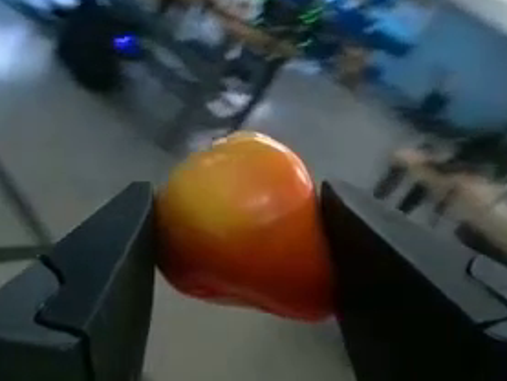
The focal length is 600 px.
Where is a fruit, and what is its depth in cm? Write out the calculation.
Pixel: (240, 233)
Edges: (243, 132), (243, 304)
Apparent size = 304 - 132 = 172 px
Physical size ~ 2.9 cm
Depth = focal length * physical size / apparent size = 600 * 2.9 / 172 = 10.1 cm
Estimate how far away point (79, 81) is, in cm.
363.3
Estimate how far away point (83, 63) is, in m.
3.602
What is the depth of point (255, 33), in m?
3.452
